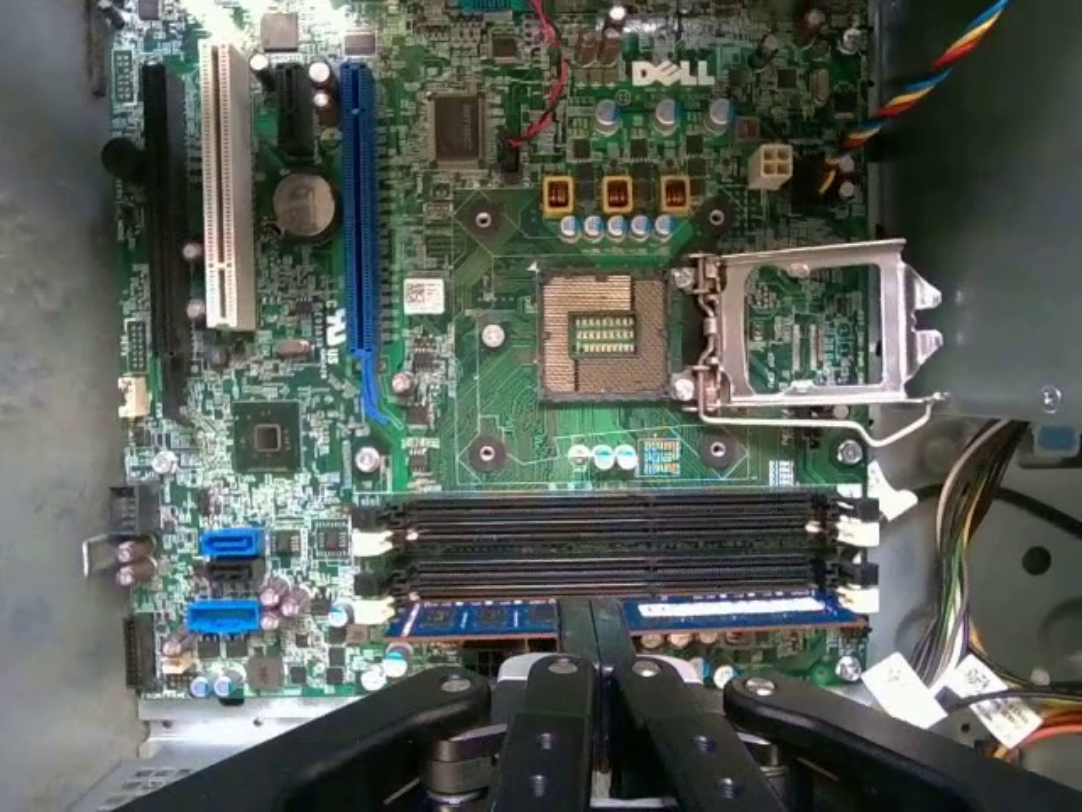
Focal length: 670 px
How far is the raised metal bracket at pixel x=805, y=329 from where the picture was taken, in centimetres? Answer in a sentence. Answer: In camera coordinates, the raised metal bracket at pixel x=805, y=329 has a depth of 21.7 cm.
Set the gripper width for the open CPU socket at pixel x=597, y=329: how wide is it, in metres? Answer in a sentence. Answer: To grasp the open CPU socket at pixel x=597, y=329, the gripper must open about 0.041 m.
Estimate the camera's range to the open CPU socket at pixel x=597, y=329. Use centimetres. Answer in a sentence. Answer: The camera is separated from the open CPU socket at pixel x=597, y=329 by 21.6 cm.
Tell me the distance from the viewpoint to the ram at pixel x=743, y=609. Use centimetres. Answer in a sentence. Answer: From where the picture was taken, the ram at pixel x=743, y=609 is about 19.3 cm away.
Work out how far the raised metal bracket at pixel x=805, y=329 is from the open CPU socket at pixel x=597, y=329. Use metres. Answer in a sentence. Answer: The direct distance between the raised metal bracket at pixel x=805, y=329 and the open CPU socket at pixel x=597, y=329 works out to 0.068 m.
